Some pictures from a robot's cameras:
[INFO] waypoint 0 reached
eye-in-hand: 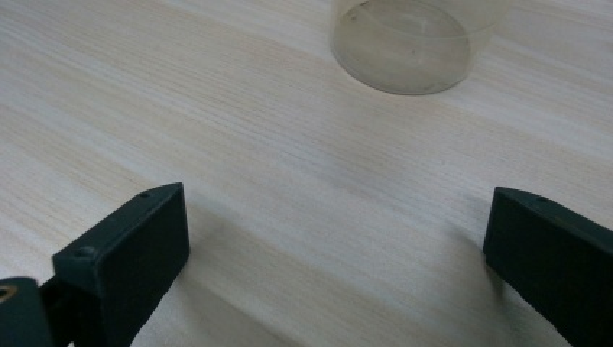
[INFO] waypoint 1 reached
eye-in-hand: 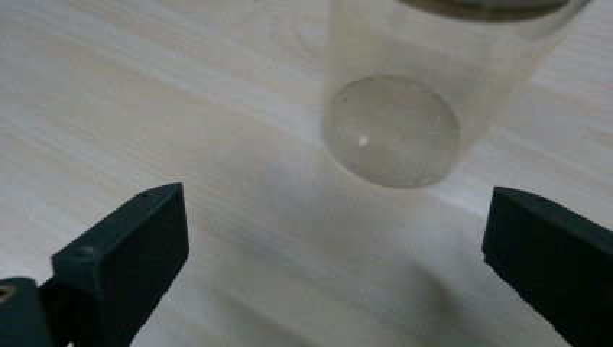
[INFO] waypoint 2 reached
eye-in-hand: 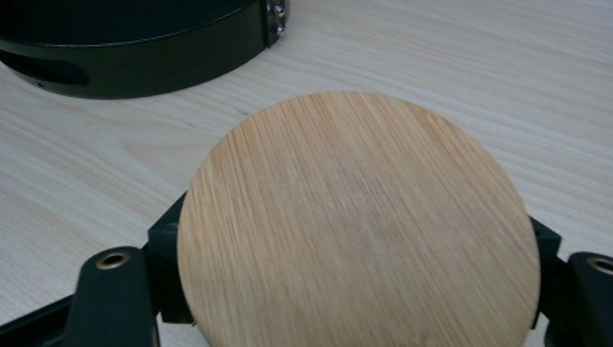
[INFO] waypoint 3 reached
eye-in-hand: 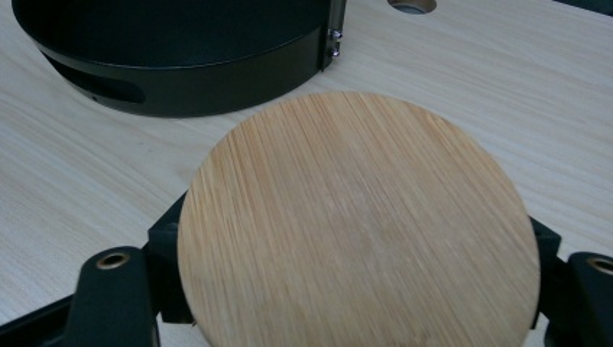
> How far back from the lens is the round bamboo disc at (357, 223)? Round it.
0.07 metres
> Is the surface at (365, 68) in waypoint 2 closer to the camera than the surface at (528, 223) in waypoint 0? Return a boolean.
false
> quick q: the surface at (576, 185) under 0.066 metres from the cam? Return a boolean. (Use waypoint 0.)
false
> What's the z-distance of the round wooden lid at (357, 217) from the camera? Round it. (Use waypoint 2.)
0.07 metres
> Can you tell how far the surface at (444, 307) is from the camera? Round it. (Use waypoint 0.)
0.09 metres
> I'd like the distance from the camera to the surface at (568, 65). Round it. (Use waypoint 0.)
0.13 metres
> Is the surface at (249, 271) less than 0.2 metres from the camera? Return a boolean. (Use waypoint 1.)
true
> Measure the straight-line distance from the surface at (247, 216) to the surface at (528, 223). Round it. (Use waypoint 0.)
0.08 metres
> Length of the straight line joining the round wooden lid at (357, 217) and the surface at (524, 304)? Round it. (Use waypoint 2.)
0.04 metres
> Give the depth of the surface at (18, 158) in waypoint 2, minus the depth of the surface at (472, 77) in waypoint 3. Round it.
-0.06 metres
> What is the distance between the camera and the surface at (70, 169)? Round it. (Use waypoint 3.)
0.19 metres
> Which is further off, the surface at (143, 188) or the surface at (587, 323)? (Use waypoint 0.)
the surface at (143, 188)
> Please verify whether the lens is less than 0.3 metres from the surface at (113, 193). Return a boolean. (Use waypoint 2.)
true
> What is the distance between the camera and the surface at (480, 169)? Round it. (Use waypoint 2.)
0.07 metres
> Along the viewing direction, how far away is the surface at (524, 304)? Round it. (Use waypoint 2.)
0.06 metres
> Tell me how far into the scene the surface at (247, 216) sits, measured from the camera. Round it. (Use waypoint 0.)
0.10 metres
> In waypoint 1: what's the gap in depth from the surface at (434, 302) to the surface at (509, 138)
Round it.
0.03 metres
